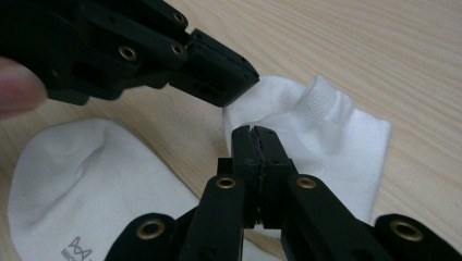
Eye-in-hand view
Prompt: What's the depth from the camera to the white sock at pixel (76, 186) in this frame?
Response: about 14.2 cm

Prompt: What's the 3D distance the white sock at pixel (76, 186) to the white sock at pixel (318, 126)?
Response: about 14.6 cm

